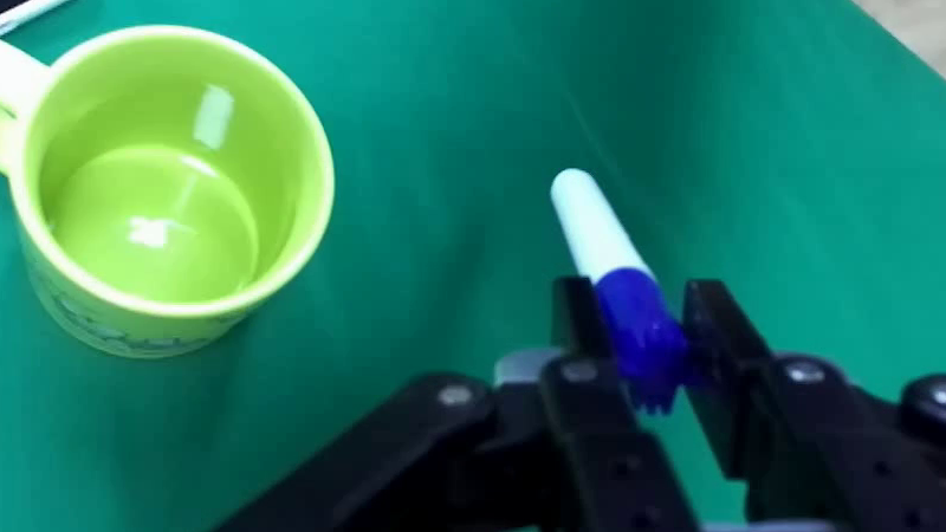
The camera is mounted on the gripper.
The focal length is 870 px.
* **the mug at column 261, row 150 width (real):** 3.2 in
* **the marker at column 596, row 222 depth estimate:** 8.0 in
